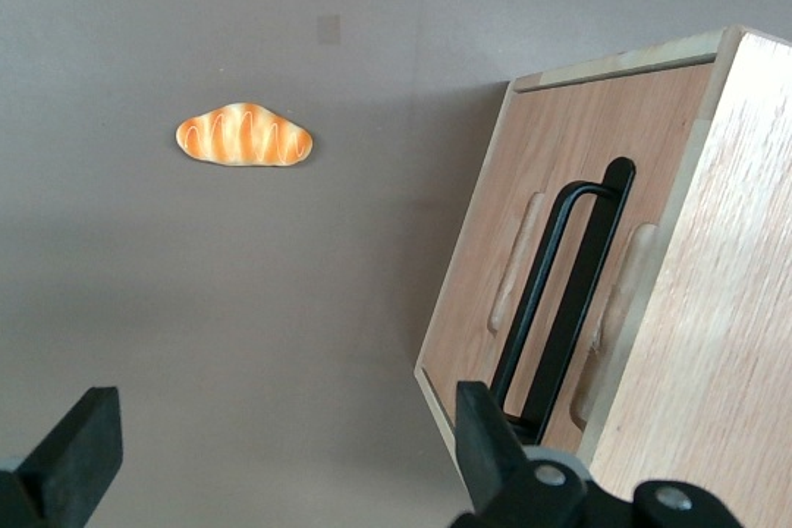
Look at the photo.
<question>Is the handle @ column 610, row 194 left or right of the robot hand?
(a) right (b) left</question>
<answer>a</answer>
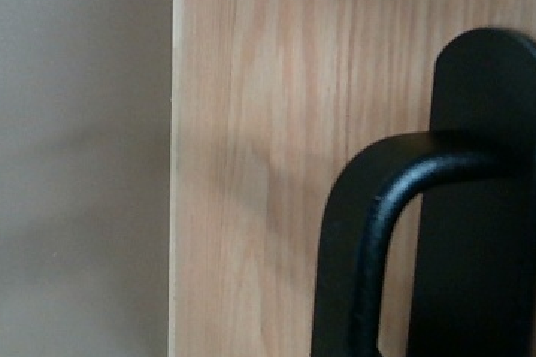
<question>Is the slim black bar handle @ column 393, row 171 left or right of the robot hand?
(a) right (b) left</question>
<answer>a</answer>
